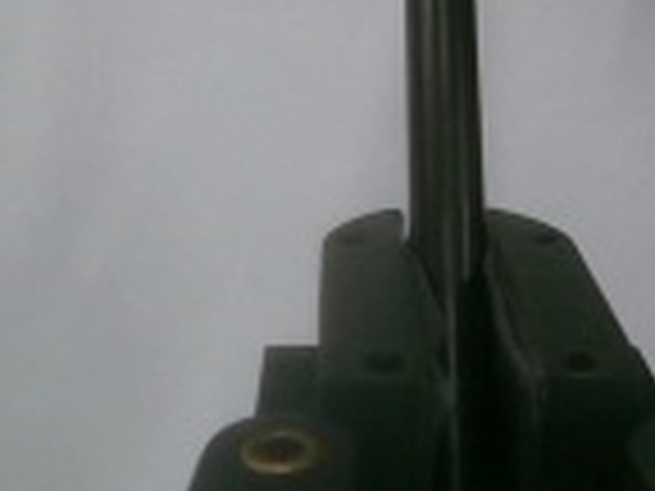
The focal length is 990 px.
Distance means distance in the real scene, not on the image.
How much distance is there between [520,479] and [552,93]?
0.152 m

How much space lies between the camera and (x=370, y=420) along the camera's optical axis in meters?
0.079

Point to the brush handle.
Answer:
(438, 29)

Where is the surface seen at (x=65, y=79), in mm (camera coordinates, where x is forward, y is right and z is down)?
(195, -52, -33)

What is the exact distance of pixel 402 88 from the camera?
21.0cm

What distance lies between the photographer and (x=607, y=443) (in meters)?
0.077

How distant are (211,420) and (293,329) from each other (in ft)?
0.073

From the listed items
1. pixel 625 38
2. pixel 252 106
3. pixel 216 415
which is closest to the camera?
pixel 216 415

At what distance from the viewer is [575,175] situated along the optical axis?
0.680 feet

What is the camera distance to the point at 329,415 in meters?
0.080

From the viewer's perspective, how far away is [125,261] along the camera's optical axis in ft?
0.586

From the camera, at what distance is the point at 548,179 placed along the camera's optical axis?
205 mm

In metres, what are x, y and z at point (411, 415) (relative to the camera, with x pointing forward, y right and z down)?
(0.079, 0.007, 0.014)

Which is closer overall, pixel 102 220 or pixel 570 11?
pixel 102 220

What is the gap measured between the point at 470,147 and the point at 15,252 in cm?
9.8

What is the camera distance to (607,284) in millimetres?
195

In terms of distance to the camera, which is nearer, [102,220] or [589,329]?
[589,329]
